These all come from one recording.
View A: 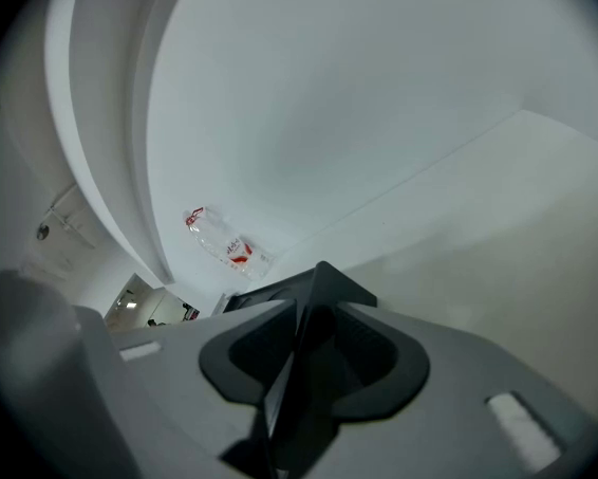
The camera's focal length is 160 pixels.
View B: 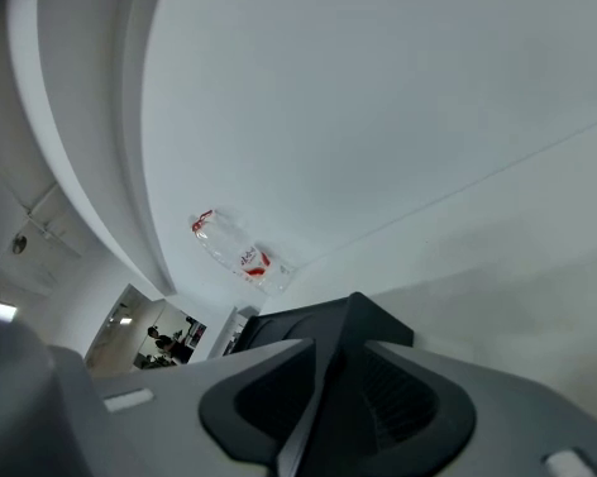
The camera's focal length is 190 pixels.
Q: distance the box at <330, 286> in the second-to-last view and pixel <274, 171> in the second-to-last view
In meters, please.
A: 0.247 m
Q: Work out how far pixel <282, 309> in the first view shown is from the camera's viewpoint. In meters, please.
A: 0.098 m
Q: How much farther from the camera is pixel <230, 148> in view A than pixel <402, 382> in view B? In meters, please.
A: 0.222 m
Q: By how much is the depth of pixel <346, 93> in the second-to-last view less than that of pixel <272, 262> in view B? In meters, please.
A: 0.343 m
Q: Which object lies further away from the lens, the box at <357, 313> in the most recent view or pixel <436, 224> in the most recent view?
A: pixel <436, 224> in the most recent view
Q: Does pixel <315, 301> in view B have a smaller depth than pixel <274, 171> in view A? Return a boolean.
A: false
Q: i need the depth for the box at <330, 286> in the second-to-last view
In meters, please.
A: 0.126 m
